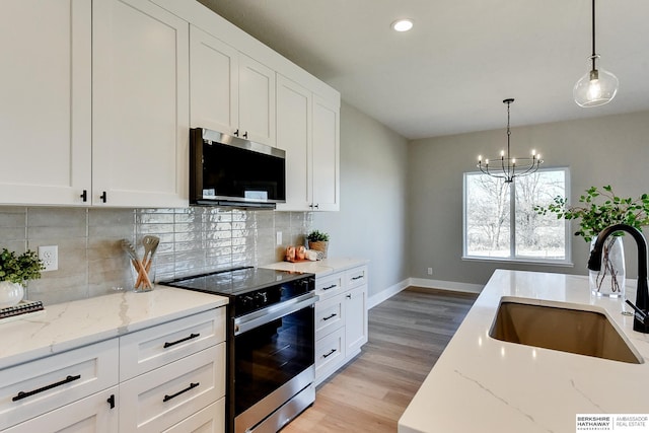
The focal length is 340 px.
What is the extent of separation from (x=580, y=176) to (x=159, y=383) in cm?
571

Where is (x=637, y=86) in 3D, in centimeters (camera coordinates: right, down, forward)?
(337, -140, 364)

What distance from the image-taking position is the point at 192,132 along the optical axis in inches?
74.5

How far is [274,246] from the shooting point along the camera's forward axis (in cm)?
297

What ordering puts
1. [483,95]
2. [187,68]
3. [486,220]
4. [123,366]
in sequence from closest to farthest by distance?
[123,366]
[187,68]
[483,95]
[486,220]

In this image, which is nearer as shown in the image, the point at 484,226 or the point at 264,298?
the point at 264,298

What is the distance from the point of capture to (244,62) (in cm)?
224

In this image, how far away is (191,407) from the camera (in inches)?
62.1

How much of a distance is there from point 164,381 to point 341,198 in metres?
2.96

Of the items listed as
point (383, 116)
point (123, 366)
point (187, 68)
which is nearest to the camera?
point (123, 366)

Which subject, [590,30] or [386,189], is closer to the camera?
[590,30]

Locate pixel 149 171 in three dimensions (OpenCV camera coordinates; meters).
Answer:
(-0.89, -0.23, 1.71)

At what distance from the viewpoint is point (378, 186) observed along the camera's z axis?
5.07 metres

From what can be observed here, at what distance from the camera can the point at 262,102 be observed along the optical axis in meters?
2.38

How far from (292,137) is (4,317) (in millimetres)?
1977

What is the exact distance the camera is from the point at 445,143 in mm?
5859

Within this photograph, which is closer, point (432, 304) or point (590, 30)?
point (590, 30)

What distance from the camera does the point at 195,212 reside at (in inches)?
89.3

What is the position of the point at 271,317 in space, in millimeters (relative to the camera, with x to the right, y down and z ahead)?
(-306, 583, 1947)

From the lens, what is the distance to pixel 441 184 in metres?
5.91

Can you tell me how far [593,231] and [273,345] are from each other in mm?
1818

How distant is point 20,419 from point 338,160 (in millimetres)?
2760

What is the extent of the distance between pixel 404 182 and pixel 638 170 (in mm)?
3155
